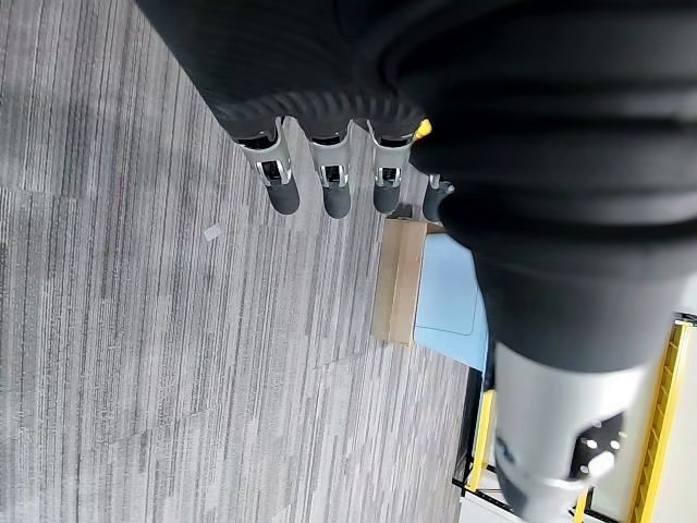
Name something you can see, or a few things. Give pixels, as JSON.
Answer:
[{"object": "box", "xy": [453, 294]}]

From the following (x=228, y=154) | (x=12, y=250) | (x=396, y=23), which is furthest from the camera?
(x=228, y=154)

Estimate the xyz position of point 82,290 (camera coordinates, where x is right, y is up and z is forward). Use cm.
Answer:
(-38.0, -1.3, 47.4)

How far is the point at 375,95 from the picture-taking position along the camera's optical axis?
80 millimetres

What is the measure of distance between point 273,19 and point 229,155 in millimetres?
611

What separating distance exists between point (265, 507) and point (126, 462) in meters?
0.419

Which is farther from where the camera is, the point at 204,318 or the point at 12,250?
the point at 204,318

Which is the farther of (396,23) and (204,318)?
(204,318)

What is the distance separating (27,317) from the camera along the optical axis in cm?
43.4

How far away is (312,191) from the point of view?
0.774 metres

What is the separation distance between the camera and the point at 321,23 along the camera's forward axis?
0.063 m

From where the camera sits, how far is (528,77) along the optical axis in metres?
0.049

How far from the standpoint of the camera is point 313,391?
91.9cm

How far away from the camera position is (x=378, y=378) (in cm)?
120.4

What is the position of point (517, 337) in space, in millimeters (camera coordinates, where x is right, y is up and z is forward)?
(32, -11, 68)

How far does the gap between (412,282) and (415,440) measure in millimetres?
971

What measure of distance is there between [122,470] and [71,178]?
1.509 feet

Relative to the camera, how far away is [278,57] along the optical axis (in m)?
0.072
